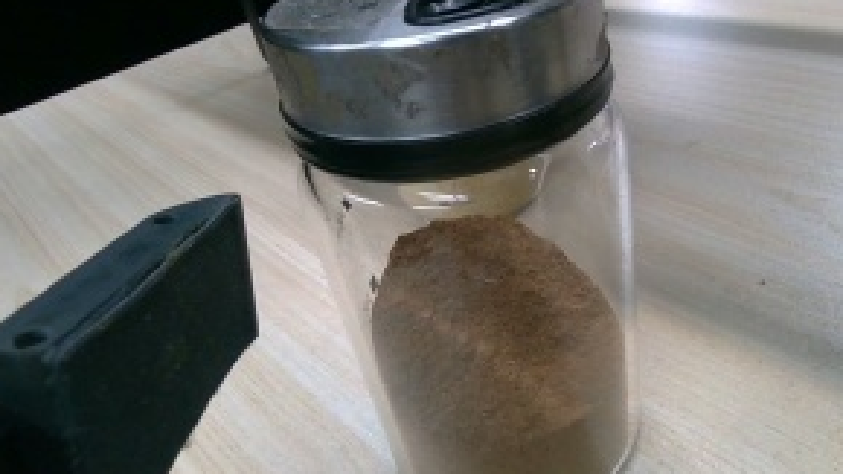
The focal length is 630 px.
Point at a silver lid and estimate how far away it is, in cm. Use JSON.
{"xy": [437, 42], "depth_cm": 8.0}
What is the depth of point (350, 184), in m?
0.094
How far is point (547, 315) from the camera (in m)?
0.107
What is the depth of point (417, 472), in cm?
13.5
